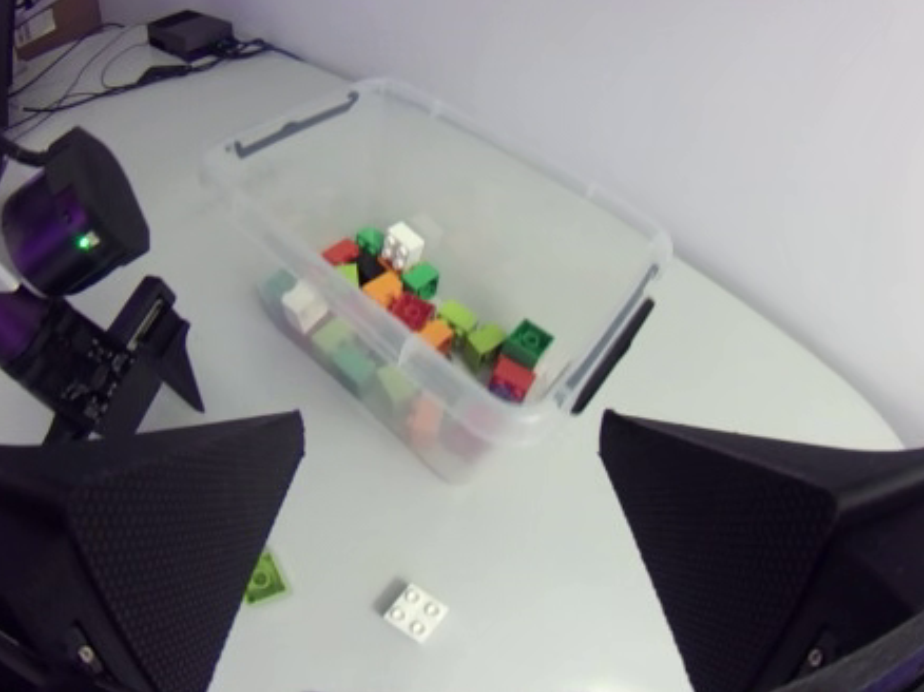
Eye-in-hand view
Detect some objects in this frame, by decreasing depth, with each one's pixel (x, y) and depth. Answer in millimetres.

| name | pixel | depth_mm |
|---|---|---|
| green toy brick | [422, 279] | 433 |
| white toy brick | [403, 245] | 428 |
| red toy brick | [410, 309] | 422 |
| green toy brick | [460, 319] | 410 |
| green toy brick | [484, 342] | 396 |
| green toy brick | [528, 342] | 391 |
| clear plastic bin | [511, 237] | 381 |
| red toy brick | [511, 380] | 378 |
| white toy brick | [302, 306] | 335 |
| green toy brick | [355, 368] | 329 |
| green toy brick | [334, 334] | 312 |
| white toy brick | [414, 612] | 265 |
| green toy brick | [266, 583] | 259 |

